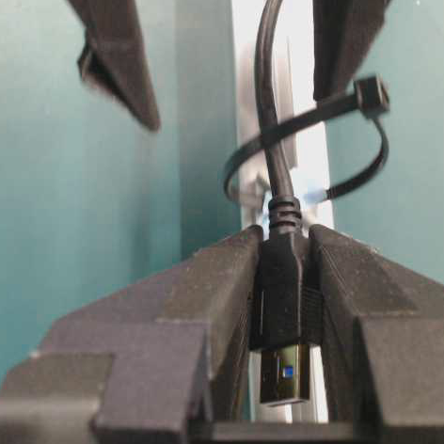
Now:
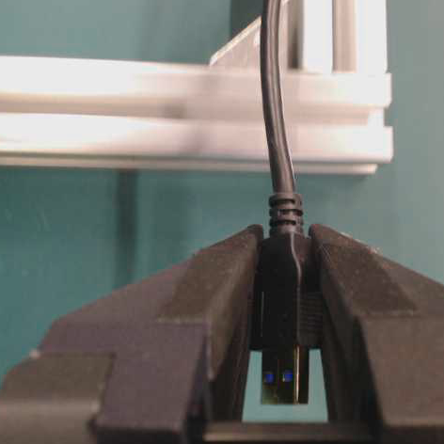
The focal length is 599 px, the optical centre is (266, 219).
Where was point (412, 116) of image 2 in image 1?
out of view
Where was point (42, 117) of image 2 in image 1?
out of view
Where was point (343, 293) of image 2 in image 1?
on the gripper
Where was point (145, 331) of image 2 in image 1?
on the gripper
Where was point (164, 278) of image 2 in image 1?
on the gripper
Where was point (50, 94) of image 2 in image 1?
out of view
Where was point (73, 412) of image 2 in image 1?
on the gripper
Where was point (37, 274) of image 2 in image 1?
out of view
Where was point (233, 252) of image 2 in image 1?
on the gripper
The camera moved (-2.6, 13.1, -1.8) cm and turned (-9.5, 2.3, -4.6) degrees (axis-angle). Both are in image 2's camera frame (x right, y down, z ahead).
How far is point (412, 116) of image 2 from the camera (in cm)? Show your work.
Match in image 1: out of view, so can't triangulate
Depth ≈ 22.7 cm
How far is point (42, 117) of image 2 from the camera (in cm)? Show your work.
Match in image 1: out of view, so can't triangulate
Depth ≈ 18.3 cm
